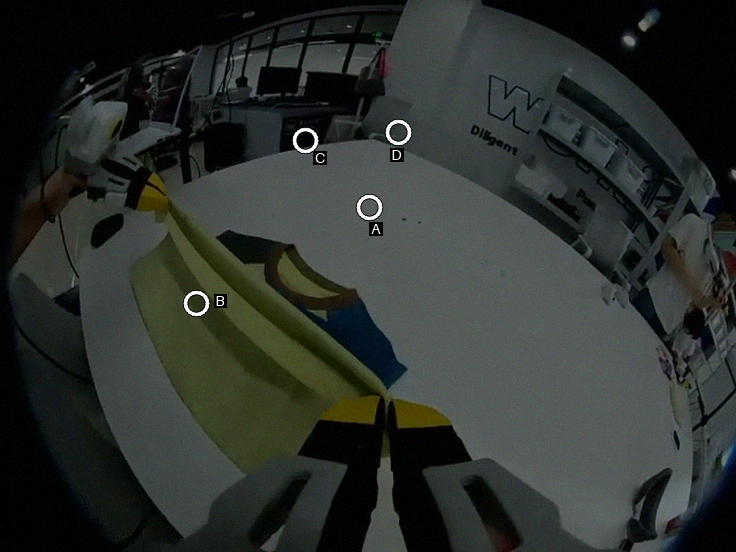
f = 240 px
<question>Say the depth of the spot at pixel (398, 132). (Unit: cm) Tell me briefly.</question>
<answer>201.7 cm.</answer>
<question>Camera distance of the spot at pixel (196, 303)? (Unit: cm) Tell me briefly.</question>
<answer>Roughly 19.7 cm from the viewpoint.</answer>
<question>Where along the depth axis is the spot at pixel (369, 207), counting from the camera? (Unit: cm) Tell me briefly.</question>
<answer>I'd estimate 48.3 cm.</answer>
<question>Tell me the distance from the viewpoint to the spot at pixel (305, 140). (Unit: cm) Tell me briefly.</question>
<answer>It's 194.0 cm away.</answer>
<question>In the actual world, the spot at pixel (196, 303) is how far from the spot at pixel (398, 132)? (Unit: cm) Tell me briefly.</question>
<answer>roughly 239.9 cm</answer>
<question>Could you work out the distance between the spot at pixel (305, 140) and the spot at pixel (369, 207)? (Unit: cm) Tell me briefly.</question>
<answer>About 204.7 cm apart.</answer>
